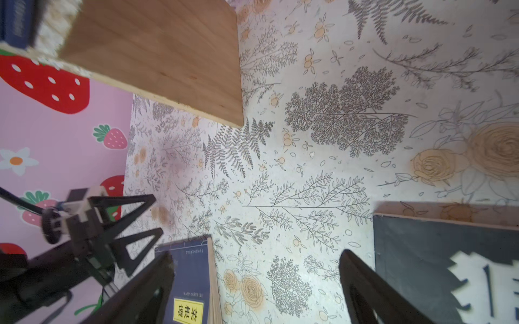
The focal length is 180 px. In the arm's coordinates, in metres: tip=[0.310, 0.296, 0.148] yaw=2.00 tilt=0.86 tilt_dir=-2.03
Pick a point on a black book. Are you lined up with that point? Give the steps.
Black book: at (421, 252)
Spot straight below the gripper: (329, 226)
Error right in the picture ≈ 0.075 m
Error up in the picture ≈ -0.010 m
Picture right, in the arm's axes = (cos(yaw), sin(yaw)) = (cos(2.00), sin(2.00)) = (-0.416, 0.909)
Picture up, in the arm's axes = (-sin(yaw), cos(yaw)) = (-0.909, -0.416)
Move = error right × picture right + error up × picture up = 0.075 × (-0.416, 0.909) + (-0.010) × (-0.909, -0.416) = (-0.022, 0.072) m
Target = tip + move = (0.310, 0.296) + (-0.022, 0.072) = (0.288, 0.368) m
Length of the move = √((-0.022)² + 0.072²) = 0.075 m
Lined up (within 0.02 m)? 0.075 ≥ 0.02, so no
